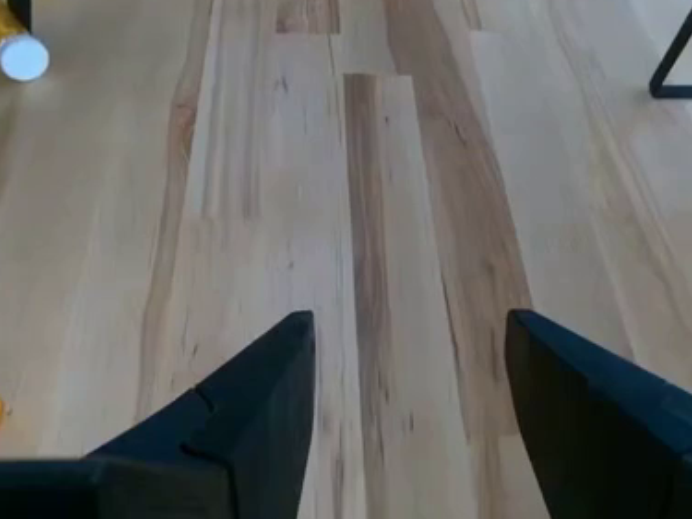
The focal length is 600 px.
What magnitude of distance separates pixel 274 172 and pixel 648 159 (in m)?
0.222

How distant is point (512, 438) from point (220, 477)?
0.226 m

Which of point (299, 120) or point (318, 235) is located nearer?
point (318, 235)

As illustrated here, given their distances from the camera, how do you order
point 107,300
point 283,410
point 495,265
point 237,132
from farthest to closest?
1. point 237,132
2. point 495,265
3. point 107,300
4. point 283,410

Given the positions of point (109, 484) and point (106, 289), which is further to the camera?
point (106, 289)

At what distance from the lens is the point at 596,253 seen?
31.3cm

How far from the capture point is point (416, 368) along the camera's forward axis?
275 mm

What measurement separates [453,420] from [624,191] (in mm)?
174

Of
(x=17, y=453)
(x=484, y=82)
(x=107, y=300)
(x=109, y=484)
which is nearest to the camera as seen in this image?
(x=109, y=484)

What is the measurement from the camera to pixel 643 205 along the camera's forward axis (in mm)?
332

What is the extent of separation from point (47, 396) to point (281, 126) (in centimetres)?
18.6

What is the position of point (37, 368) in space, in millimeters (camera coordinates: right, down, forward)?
(-134, 47, 266)

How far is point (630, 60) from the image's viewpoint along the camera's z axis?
0.399m

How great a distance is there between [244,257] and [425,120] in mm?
141

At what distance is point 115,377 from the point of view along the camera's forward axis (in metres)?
0.266

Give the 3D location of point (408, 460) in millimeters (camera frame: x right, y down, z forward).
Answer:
(26, 84, 253)

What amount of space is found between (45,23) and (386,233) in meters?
0.270

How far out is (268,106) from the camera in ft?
1.174

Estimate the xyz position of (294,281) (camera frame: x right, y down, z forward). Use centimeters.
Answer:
(-2.5, 1.1, 29.5)

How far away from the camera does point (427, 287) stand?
297mm

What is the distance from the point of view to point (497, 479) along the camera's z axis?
0.250 m

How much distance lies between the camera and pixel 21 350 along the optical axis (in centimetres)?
27.0

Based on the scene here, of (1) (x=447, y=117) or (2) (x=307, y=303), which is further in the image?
(1) (x=447, y=117)
